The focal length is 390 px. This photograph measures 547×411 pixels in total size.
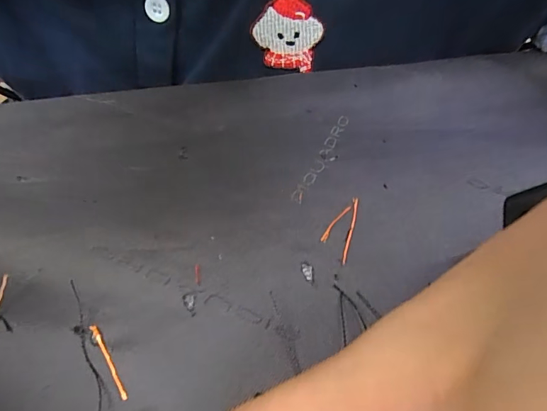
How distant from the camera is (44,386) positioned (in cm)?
8.7

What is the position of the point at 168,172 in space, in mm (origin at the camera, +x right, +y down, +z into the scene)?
(-35, -11, 132)

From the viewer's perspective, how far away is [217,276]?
0.108 m

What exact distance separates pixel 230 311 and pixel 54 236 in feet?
0.180

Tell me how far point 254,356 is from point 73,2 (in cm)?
18.8

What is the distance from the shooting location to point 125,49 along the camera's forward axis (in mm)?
208

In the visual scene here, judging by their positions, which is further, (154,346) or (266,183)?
(266,183)

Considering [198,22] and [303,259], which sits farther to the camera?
[198,22]

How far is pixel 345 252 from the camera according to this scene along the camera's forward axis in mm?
117

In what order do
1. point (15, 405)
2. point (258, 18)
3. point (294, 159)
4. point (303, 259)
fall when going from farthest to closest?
point (258, 18) → point (294, 159) → point (303, 259) → point (15, 405)

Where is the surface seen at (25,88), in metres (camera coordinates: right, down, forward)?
(-0.125, -0.059, 0.199)

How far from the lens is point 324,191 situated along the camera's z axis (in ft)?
0.432

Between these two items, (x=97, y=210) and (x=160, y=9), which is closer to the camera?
(x=97, y=210)

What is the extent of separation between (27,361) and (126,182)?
57 mm

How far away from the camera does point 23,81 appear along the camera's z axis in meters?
0.197

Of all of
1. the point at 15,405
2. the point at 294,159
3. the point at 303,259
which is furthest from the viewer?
the point at 294,159

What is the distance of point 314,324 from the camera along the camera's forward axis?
102 mm

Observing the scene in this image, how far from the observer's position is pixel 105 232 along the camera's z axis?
0.114 metres

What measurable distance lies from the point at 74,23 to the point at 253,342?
0.183m

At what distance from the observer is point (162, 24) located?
203mm

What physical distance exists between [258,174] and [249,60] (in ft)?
0.283

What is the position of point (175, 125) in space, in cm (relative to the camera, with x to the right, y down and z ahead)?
(-3.6, -2.9, 14.5)

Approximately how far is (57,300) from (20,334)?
0.011 metres
